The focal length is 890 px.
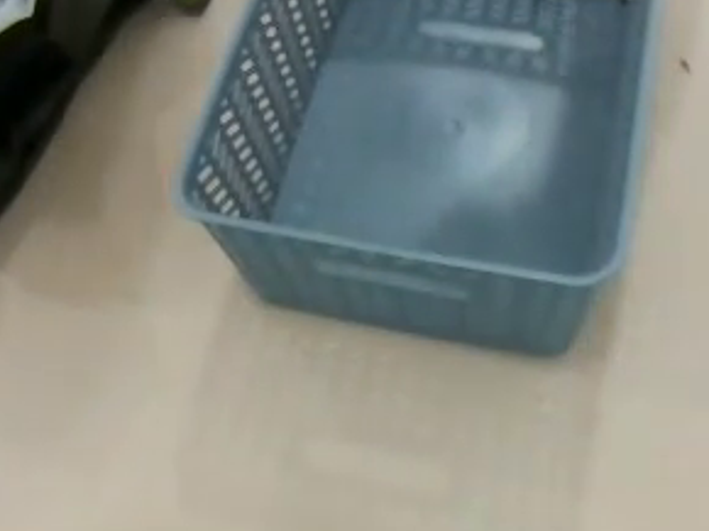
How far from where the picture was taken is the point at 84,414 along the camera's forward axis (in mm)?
527

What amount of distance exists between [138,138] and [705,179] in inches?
15.05

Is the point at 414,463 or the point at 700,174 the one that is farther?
the point at 700,174

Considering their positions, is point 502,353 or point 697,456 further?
point 502,353

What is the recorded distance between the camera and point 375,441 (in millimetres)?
496

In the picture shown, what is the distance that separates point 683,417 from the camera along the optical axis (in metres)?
0.477

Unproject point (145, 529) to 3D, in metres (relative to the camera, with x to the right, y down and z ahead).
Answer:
(-0.124, 0.151, 0.492)

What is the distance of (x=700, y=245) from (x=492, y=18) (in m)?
0.218

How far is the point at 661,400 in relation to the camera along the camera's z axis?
1.586ft

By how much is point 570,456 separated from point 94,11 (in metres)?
0.437

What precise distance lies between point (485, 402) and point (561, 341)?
0.059m

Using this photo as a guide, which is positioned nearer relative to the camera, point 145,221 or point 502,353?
point 502,353

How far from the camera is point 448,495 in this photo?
47.8 cm

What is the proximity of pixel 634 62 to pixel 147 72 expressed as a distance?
1.120 ft

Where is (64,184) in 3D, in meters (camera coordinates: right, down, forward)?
(-0.203, -0.060, 0.602)

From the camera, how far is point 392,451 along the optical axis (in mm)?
493

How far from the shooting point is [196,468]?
504 mm

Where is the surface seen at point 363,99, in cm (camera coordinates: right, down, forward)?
(0.5, -11.2, 59.3)

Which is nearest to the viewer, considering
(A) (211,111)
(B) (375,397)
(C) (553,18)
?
(A) (211,111)

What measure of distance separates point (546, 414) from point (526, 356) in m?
0.037

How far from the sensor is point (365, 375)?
0.514m

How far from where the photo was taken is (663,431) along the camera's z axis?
475mm

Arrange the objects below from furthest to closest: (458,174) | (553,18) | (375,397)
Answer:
(553,18) > (458,174) > (375,397)
